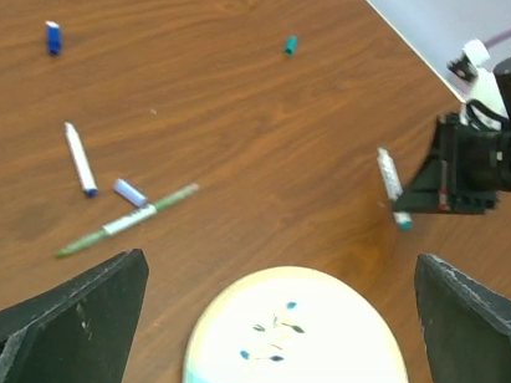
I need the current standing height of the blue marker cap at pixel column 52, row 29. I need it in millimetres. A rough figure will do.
16 millimeters

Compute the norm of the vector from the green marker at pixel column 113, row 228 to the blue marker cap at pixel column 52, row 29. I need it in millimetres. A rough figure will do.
238 millimeters

